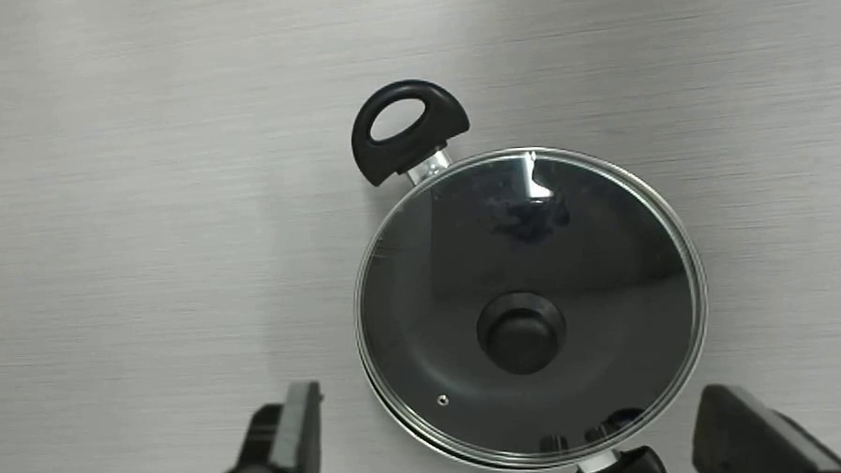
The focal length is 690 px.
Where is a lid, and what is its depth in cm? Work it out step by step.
Location: (531, 302)
Edge pixels: (356, 308), (703, 308)
Apparent span = 703 - 356 = 347 px
Physical span ~ 24.8 cm
Distance = focal length * physical span / apparent span = 690 * 24.8 / 347 = 49.3 cm
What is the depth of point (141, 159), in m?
0.633
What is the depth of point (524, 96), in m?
0.561
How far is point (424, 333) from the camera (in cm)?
56.3
